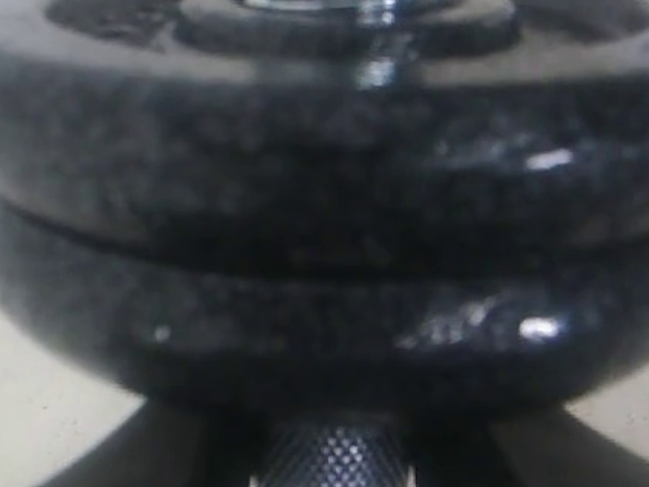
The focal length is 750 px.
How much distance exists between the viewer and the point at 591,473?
73mm

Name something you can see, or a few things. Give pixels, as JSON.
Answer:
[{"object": "plate", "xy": [353, 71]}]

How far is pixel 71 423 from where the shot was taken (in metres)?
0.31

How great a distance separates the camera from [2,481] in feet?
1.04

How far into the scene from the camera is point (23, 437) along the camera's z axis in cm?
32.0
